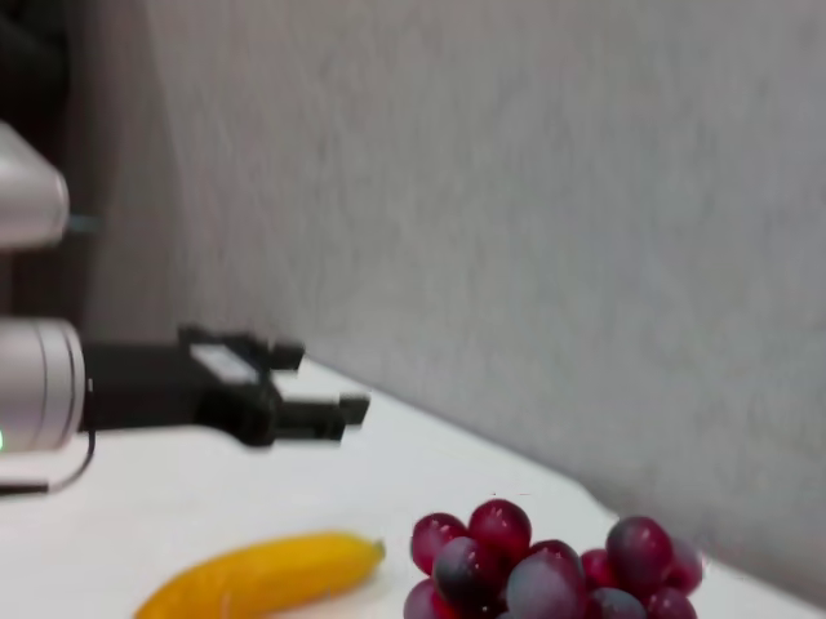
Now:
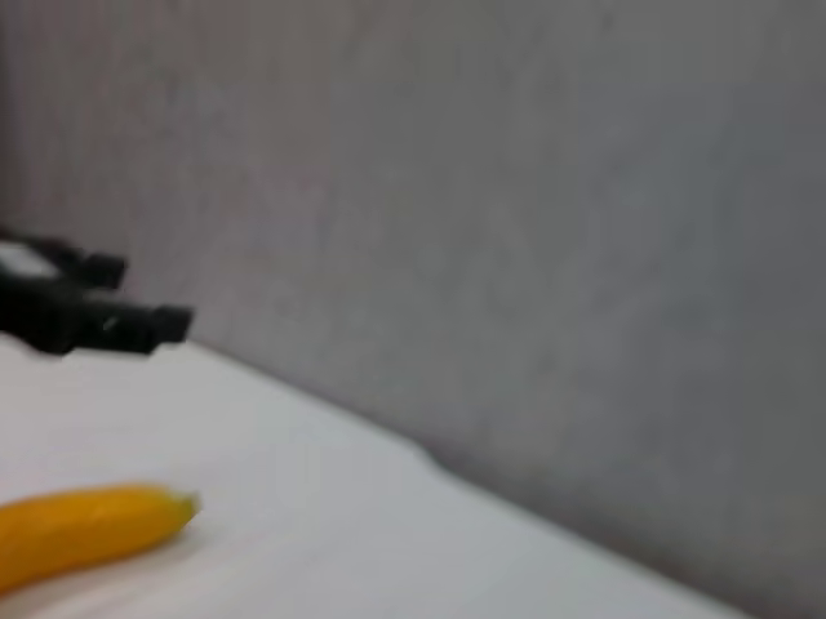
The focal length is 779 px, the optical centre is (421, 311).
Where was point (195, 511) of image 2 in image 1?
[383, 555]
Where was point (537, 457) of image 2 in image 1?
[708, 501]
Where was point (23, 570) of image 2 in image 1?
[245, 612]
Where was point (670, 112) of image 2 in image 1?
out of view
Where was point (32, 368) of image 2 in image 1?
hidden
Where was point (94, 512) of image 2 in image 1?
[301, 558]
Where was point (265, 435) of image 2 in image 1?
[434, 471]
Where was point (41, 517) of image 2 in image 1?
[258, 563]
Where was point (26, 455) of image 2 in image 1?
[230, 494]
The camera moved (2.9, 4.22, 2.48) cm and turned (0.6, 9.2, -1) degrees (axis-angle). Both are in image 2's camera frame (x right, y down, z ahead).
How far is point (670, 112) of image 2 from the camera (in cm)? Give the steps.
Same point in image 1: out of view, so can't triangulate
Depth by eye ≈ 53.1 cm
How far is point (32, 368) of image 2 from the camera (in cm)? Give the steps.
Same point in image 1: hidden, so can't triangulate
Depth by eye ≈ 67.4 cm
